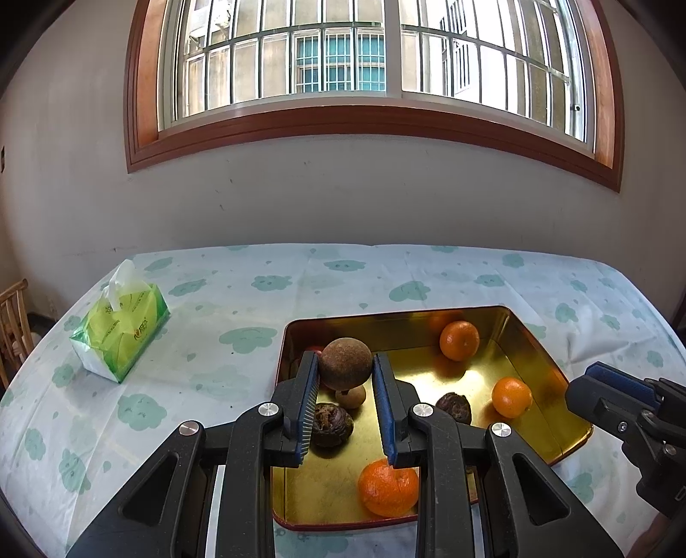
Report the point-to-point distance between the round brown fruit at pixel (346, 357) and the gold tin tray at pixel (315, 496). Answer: It's about 12.3 cm.
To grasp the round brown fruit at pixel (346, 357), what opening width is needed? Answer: Just about 2.3 cm.
